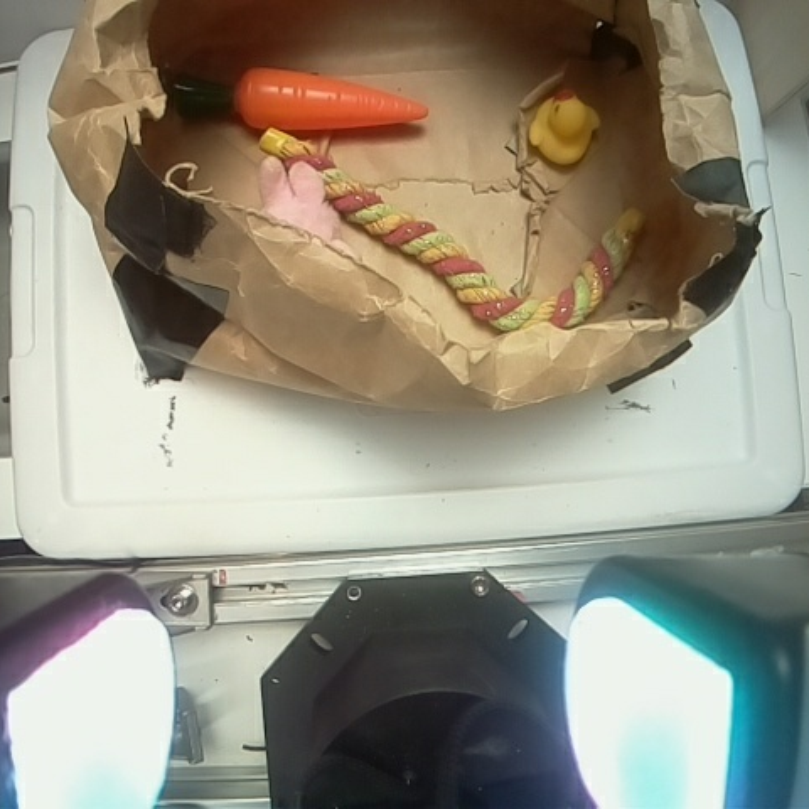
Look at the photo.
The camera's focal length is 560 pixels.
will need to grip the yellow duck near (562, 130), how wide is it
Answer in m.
0.033 m
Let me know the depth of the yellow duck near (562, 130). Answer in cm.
27.2 cm
